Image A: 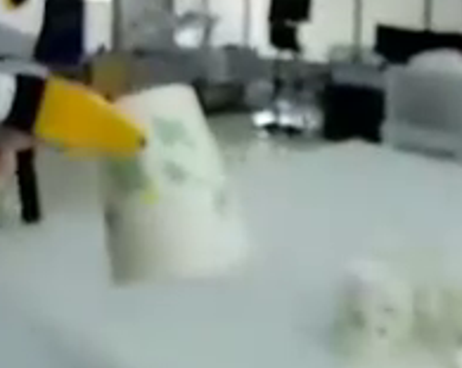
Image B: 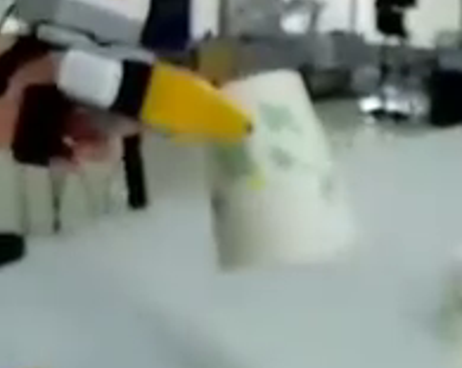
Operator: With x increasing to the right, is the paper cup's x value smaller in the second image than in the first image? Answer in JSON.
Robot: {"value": "no"}
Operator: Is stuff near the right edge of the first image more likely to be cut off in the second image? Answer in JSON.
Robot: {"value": "yes"}
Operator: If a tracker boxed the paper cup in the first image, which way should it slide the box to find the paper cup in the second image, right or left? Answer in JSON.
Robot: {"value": "right"}
